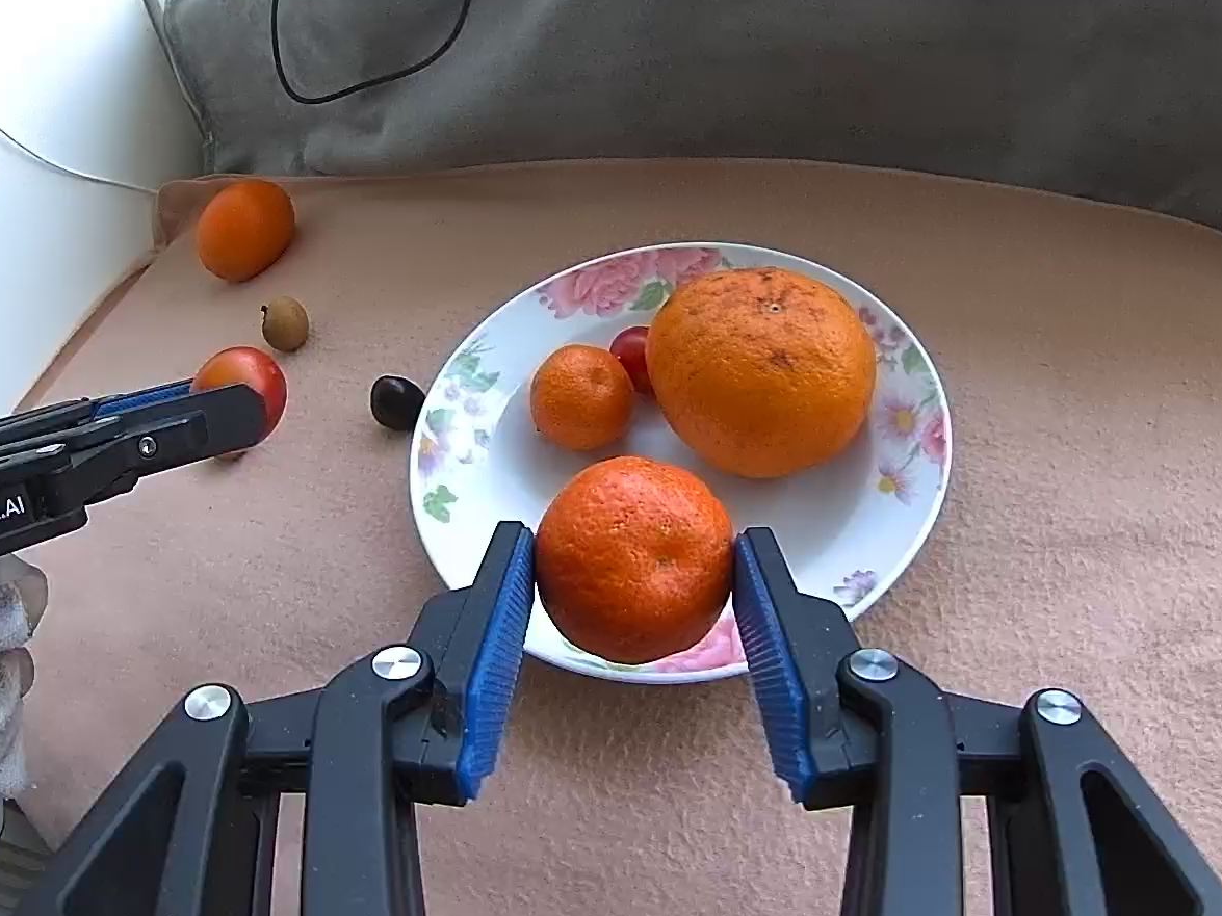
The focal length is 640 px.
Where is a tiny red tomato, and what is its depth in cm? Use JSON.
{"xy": [255, 368], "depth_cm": 17.1}
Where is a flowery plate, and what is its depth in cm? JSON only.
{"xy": [856, 519], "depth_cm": 18.1}
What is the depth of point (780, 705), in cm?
7.8
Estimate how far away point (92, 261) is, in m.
0.387
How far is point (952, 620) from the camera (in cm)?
16.6
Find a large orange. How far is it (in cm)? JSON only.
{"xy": [763, 364], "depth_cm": 17.7}
